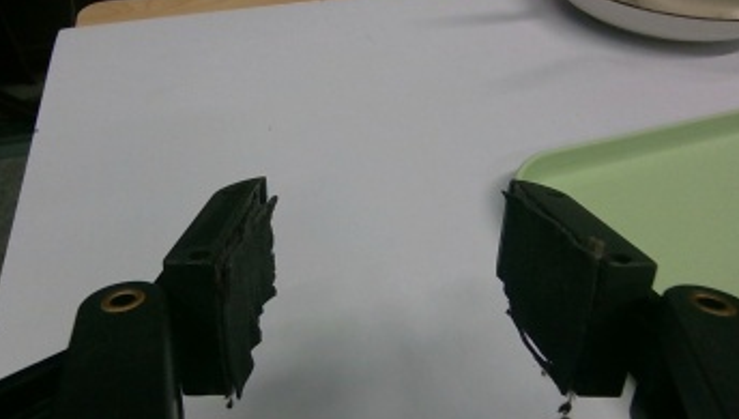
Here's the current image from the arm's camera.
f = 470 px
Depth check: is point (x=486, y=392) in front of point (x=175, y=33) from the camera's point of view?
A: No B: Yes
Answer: B: Yes
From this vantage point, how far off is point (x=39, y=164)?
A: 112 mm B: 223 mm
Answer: B: 223 mm
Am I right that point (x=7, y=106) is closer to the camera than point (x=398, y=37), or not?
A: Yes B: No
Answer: B: No
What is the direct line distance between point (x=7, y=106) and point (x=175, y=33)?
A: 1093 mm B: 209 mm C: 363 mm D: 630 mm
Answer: A: 1093 mm
